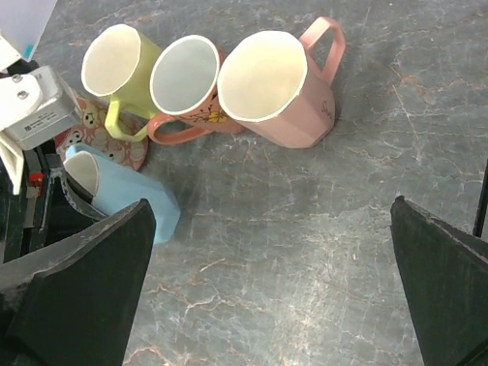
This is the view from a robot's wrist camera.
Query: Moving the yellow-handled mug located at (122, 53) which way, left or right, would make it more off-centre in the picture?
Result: left
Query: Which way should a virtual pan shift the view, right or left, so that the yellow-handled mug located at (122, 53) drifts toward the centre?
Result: left
